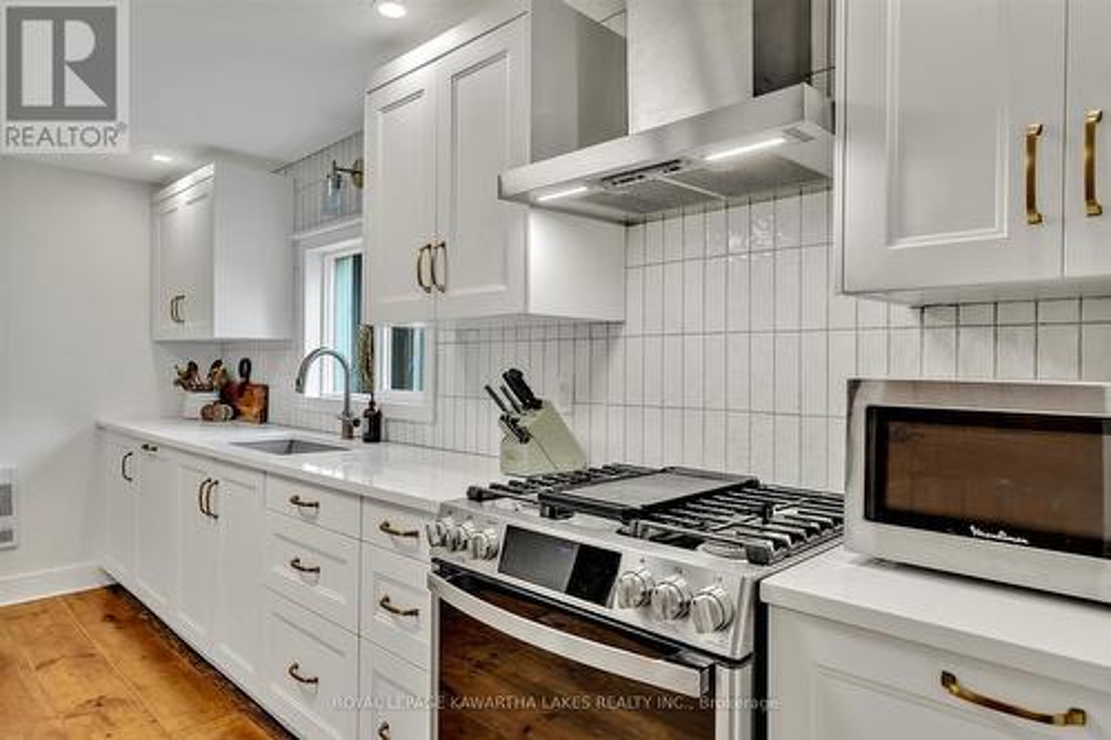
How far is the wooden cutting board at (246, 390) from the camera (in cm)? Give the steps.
Endpoints: (245, 357), (245, 422)
Real size ≈ 36.1 cm
Size in pixels = 422 - 357 = 65 px
Focal length ≈ 700 px
Depth = focal length · real size / size in pixels = 700 · 36.1 / 65 = 388.8 cm
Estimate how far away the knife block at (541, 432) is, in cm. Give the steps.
Endpoints: (499, 457), (588, 458)
Real size ≈ 25.5 cm
Size in pixels = √((588 - 499)² + (458 - 457)²) = 89 px
Depth = focal length · real size / size in pixels = 700 · 25.5 / 89 = 200.6 cm
